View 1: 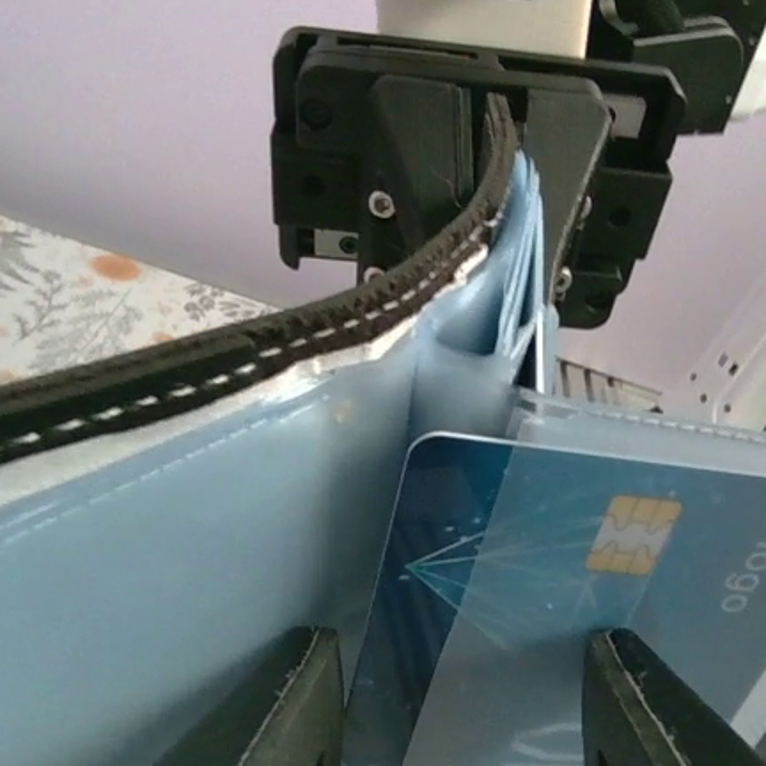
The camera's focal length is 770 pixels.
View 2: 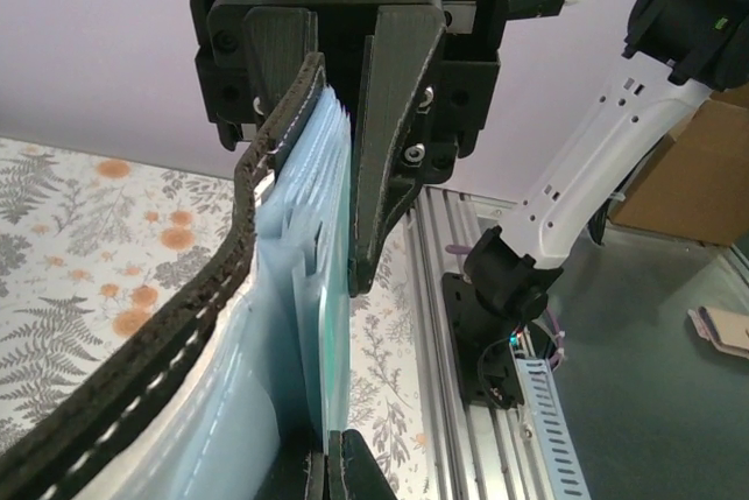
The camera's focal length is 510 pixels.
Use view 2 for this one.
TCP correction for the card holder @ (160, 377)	2cm left and 3cm up.
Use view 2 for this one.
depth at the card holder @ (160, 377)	6cm.
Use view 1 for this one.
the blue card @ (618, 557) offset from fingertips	2cm right, 2cm up and 0cm forward.
